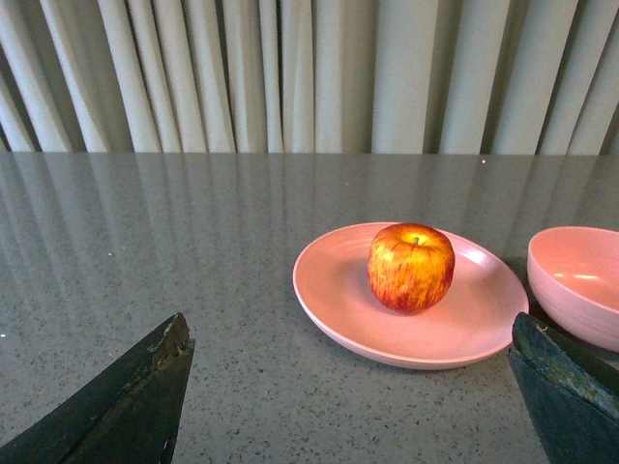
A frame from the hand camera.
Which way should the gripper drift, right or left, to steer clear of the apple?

left

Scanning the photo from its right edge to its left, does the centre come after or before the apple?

after

